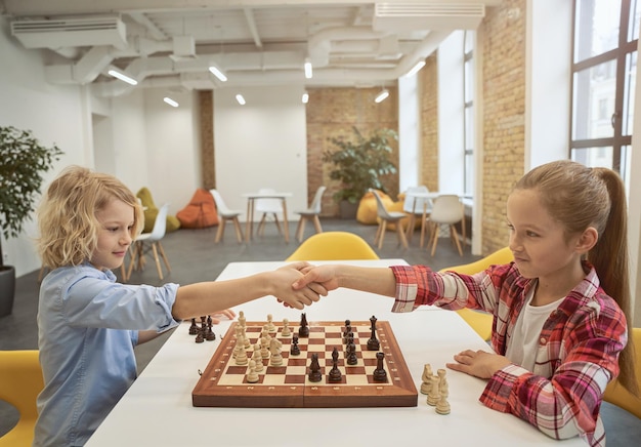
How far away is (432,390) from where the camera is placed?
1161 mm

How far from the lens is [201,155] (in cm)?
1338

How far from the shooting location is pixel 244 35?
31.2 ft

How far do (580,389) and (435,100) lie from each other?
9607 millimetres

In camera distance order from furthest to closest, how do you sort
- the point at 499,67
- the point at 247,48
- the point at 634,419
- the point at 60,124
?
the point at 247,48
the point at 60,124
the point at 499,67
the point at 634,419

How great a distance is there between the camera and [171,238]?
973 cm

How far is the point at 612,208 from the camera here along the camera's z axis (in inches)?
49.8

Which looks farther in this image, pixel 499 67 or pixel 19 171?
pixel 499 67

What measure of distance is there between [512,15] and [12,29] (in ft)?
20.8

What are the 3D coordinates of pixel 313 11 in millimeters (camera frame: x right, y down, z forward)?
(-110, -3497, 8281)

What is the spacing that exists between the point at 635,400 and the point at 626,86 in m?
3.93

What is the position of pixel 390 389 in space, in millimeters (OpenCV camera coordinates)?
(162, 383, 1159)

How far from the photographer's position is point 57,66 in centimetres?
779

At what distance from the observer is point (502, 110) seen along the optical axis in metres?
6.28

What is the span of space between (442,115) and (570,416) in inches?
351

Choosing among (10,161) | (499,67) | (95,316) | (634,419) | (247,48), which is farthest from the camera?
(247,48)

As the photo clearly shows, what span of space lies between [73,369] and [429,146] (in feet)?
33.1

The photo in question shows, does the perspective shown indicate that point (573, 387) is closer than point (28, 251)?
Yes

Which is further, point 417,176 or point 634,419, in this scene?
point 417,176

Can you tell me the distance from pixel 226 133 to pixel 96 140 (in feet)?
10.1

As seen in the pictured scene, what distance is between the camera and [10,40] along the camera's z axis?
6797 millimetres

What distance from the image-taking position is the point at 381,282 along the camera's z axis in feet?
4.97

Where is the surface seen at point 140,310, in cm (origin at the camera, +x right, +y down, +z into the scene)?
(-44, 21, 123)
